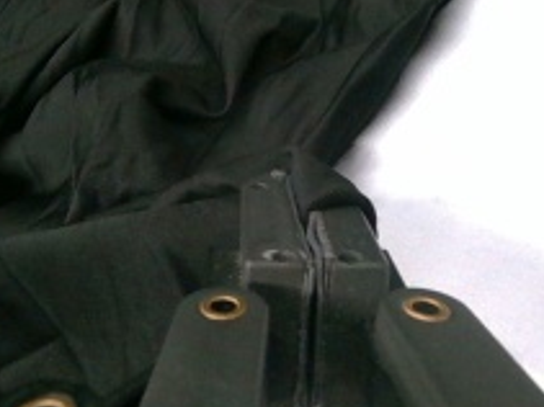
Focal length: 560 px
Question: Estimate depth: point 442,91. (in inches) Format: JSON
Answer: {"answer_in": 5.5}

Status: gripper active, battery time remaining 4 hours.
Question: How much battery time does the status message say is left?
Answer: The status message says 4 hours of battery time remain.

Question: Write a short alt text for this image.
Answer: A dark gripper at the edge of a crumpled dark cloth on a white surface.

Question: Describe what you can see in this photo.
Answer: A dark, wrinkled piece of cloth lies across a white surface. Two dark gripper fingers come in from the bottom of the view and appear to hold a fold of the cloth between them. Brass-coloured rings are visible on the dark parts near the bottom.

Question: need distance the garment at 181,34 to point 284,135
(in inches) Format: JSON
Answer: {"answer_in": 2.7}

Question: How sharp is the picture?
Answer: Soft and slightly blurry

